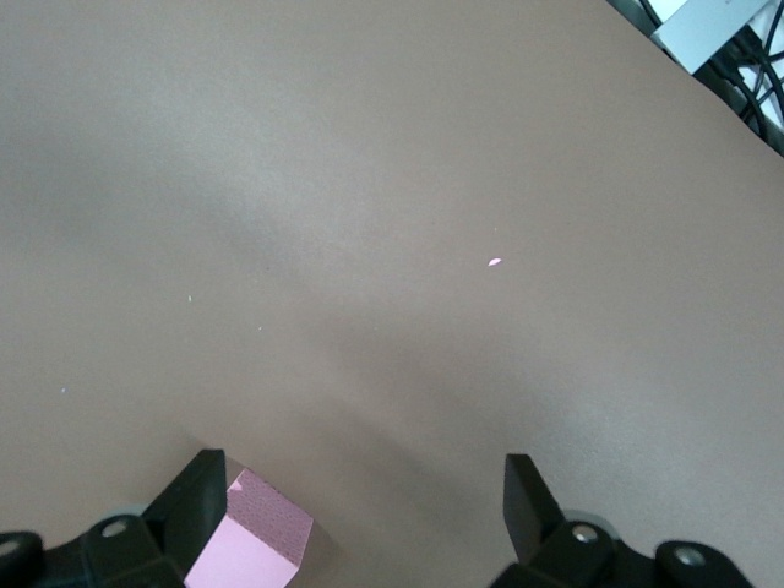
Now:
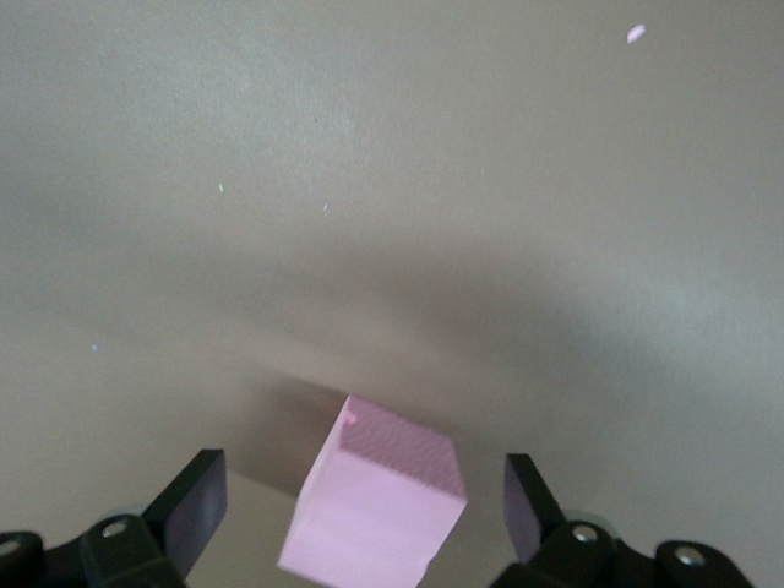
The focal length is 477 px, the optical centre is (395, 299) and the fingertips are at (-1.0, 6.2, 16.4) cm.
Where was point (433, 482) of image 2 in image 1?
[278, 549]
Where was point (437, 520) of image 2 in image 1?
[276, 577]
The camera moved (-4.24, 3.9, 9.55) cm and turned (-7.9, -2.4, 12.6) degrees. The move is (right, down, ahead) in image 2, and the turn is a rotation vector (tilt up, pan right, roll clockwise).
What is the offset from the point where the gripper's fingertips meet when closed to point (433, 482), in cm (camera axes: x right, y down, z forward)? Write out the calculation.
In image 1: (278, 549)
Lens distortion: small
With the camera's turn undone = (278, 549) rotated by (7.9, 2.4, -12.6) degrees = (352, 485)
Disparity in x = 352 - 433 = -81 px
Pixels from centre = 352 - 395 = -43 px
Depth = (focal length * move right - pixels from centre * move ahead) / disparity = (477 * (-4.24) - (-43) * 9.55) / (-81) = (-2022.48 - (-410.65)) / (-81) = -1611.83 / (-81) = 19.9 cm
Right of the camera = (x - centre x) * depth / focal length = (433 - 395) * 19.9 / 477 = 1.6 cm
Down from the camera = (y - centre y) * depth / focal length = (482 - 299) * 19.9 / 477 = 7.6 cm
From the fingertips = (right, down, depth) - fingertips = (1.6, 7.6, 19.9) - (-1.0, 6.2, 16.4) = (2.6, 1.4, 3.5) cm
Is that point where the fingertips would close? no
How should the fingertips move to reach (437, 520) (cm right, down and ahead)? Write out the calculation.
In image 1: (276, 577)
Lens distortion: small
With the camera's turn undone = (276, 577) rotated by (7.9, 2.4, -12.6) degrees = (356, 509)
Disparity in x = 356 - 437 = -81 px
Pixels from centre = 356 - 395 = -39 px
Depth = (focal length * move right - pixels from centre * move ahead) / disparity = (477 * (-4.24) - (-39) * 9.55) / (-81) = (-2022.48 - (-372.45)) / (-81) = -1650.03 / (-81) = 20.4 cm
Right of the camera = (x - centre x) * depth / focal length = (437 - 395) * 20.4 / 477 = 1.8 cm
Down from the camera = (y - centre y) * depth / focal length = (520 - 299) * 20.4 / 477 = 9.5 cm
From the fingertips = (right, down, depth) - fingertips = (1.8, 9.5, 20.4) - (-1.0, 6.2, 16.4) = (2.8, 3.3, 4.0) cm
Is that point where the fingertips would close? no
